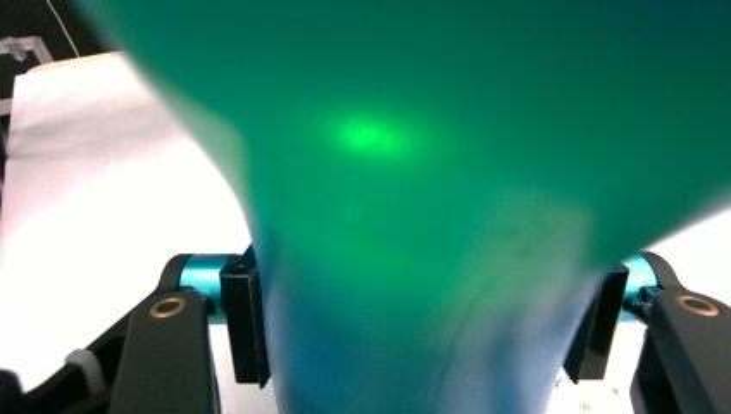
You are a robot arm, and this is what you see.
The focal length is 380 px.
(1) What's the depth of pixel (30, 118) in this frame?
A. 130 centimeters
B. 29 centimeters
C. 62 centimeters
Solution: B
(2) What distance is pixel (23, 109) from the camera at?
A. 4 centimeters
B. 31 centimeters
C. 7 centimeters
D. 15 centimeters
Solution: B
(3) Depth of pixel (621, 380) from the viewer?
A. 5 centimeters
B. 3 centimeters
C. 8 centimeters
D. 14 centimeters
Solution: D
(4) Which is nearest the camera out of pixel (174, 249) and pixel (90, 111)?
A. pixel (90, 111)
B. pixel (174, 249)
Solution: B
(5) Please report the distance between the lens and pixel (619, 352).
A. 31 centimeters
B. 15 centimeters
Solution: B
(6) the depth at pixel (624, 338)?
A. 10 centimeters
B. 22 centimeters
C. 15 centimeters
D. 32 centimeters
Solution: C
